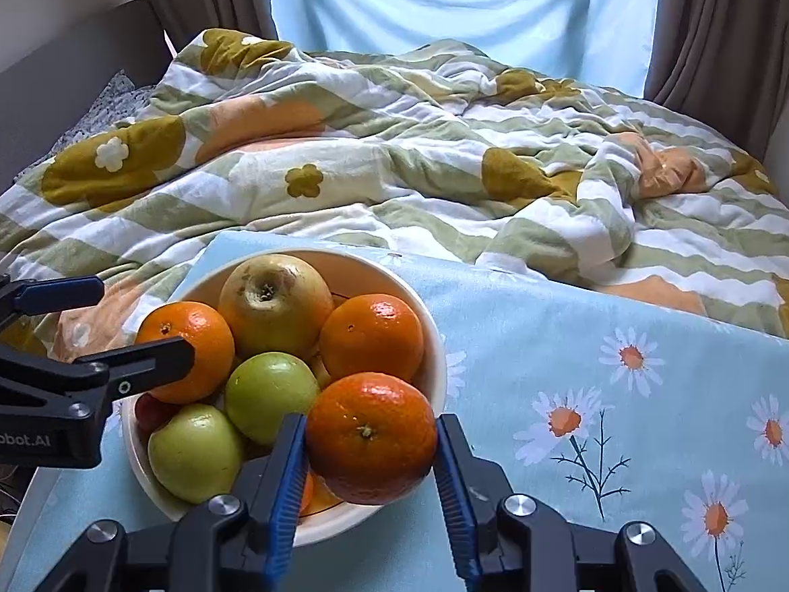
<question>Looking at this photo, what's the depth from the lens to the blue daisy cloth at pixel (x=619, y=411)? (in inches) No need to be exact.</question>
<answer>about 9 inches</answer>
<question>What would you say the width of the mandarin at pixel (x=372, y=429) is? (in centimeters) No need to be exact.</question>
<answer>about 4 centimeters</answer>
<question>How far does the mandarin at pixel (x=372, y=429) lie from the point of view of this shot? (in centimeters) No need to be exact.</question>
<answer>about 11 centimeters</answer>
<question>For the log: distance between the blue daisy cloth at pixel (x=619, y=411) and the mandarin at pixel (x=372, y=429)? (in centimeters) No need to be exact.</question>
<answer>about 20 centimeters</answer>
